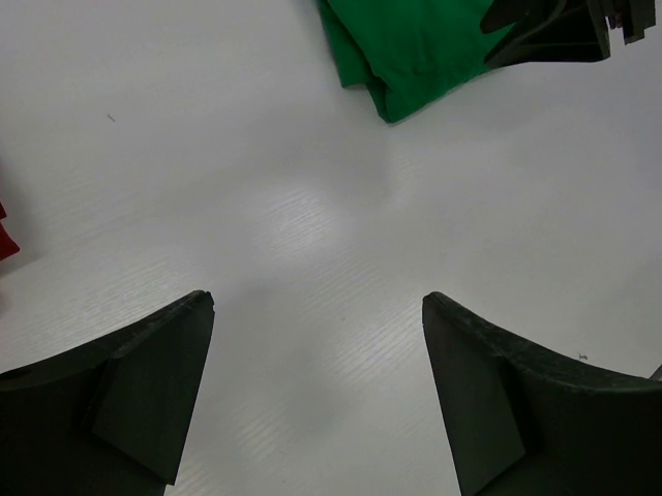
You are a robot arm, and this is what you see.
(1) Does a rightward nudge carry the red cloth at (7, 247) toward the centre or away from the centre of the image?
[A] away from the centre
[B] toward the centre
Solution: B
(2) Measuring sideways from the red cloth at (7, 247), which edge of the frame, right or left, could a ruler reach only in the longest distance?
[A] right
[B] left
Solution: A
